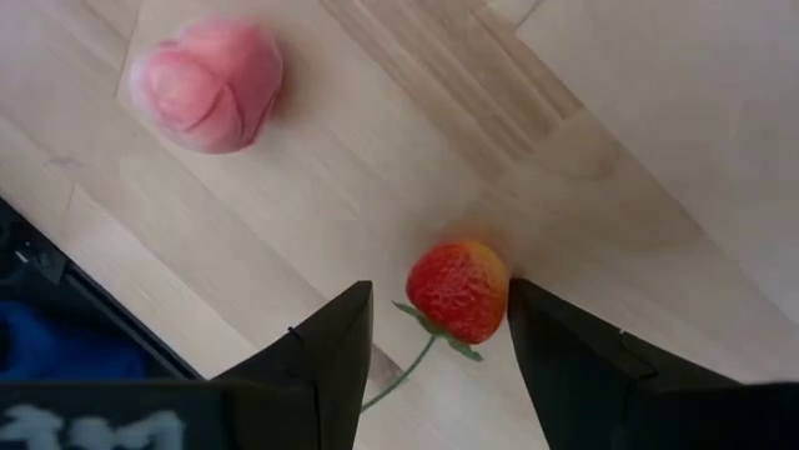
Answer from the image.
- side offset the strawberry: 0.3 cm right
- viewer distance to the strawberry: 9.4 cm
